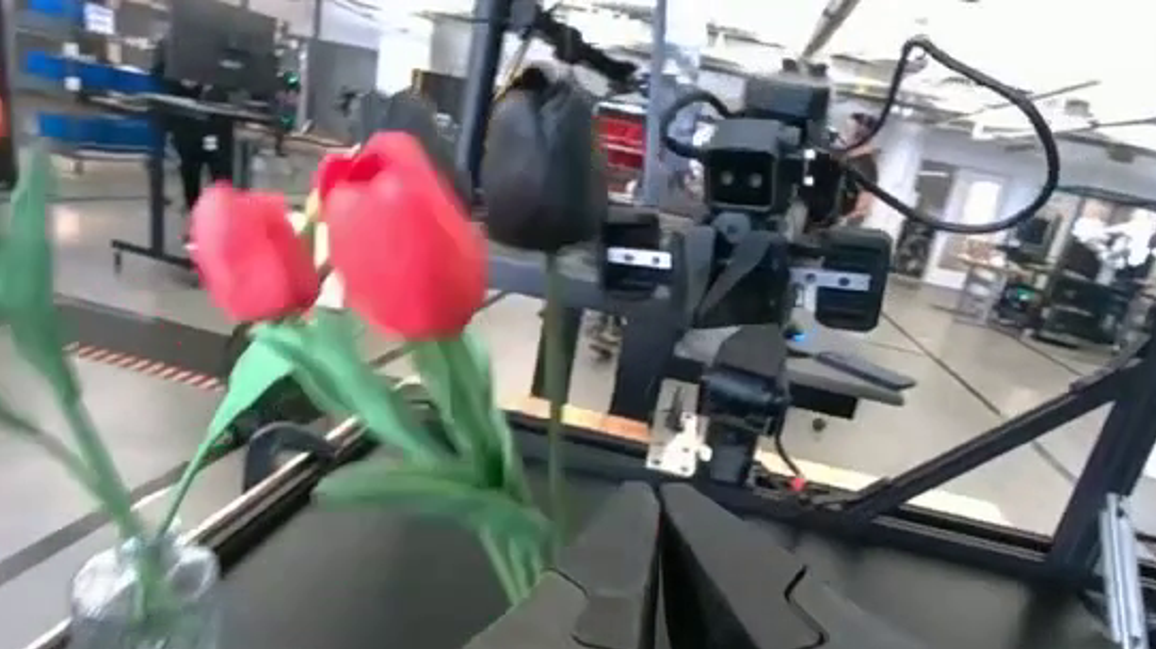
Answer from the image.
> Measured side to side, is the red tulip at [257, 267] larger than 60 millimeters?
1) Yes 2) No
2)
> What would a ruler say the red tulip at [257, 267] is, lengthwise?
1) 65 millimeters 2) 43 millimeters 3) 29 millimeters 4) 19 millimeters
2)
> Which is at a greater distance from the camera, the red tulip at [257, 267] or the leaf at [261, 370]?
1) the leaf 2) the red tulip
1)
